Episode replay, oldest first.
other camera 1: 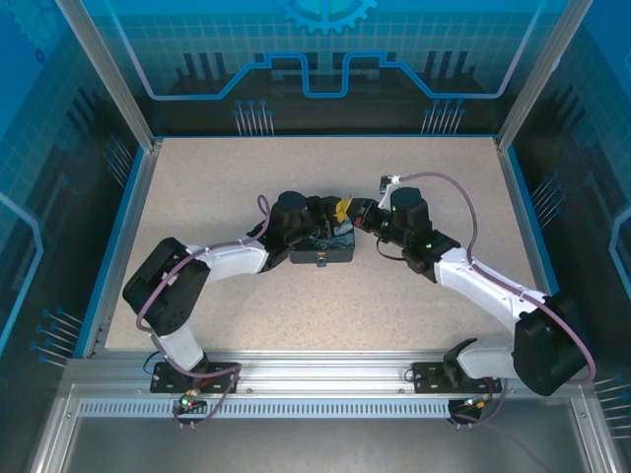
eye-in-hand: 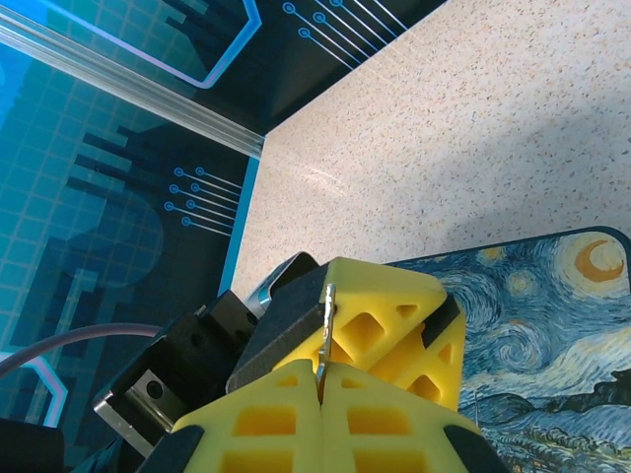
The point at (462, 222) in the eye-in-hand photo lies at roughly thirteen inches from the camera.
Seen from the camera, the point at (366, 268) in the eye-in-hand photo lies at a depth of five inches.
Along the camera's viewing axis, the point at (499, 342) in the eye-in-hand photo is eight inches out.
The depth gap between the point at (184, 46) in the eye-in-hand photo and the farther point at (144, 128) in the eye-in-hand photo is four inches.
